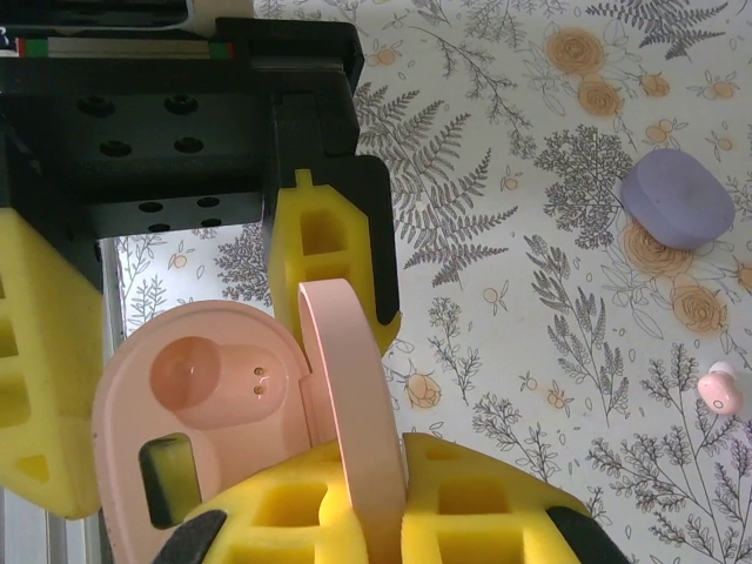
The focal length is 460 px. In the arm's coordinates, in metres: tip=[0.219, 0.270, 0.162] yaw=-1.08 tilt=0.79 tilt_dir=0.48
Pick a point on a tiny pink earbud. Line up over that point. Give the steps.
Tiny pink earbud: pixel (717, 387)
Going straight down, the gripper lands at: (381, 451)
Offset right in the image ≈ 0.171 m
Offset up in the image ≈ 0.027 m
Image right, in the arm's axes = (cos(yaw), sin(yaw)) = (cos(-1.08), sin(-1.08)) = (0.471, -0.882)
Image up, in the arm's axes = (-sin(yaw), cos(yaw)) = (0.882, 0.471)
Move = offset right × image right + offset up × image up = 0.171 × (0.471, -0.882) + 0.027 × (0.882, 0.471) = (0.104, -0.138) m
Target = tip + move = (0.219, 0.270) + (0.104, -0.138) = (0.323, 0.132) m
Length of the move = √(0.104² + (-0.138)²) = 0.173 m
Lined up already (within 0.02 m)? 0.173 ≥ 0.02, so no
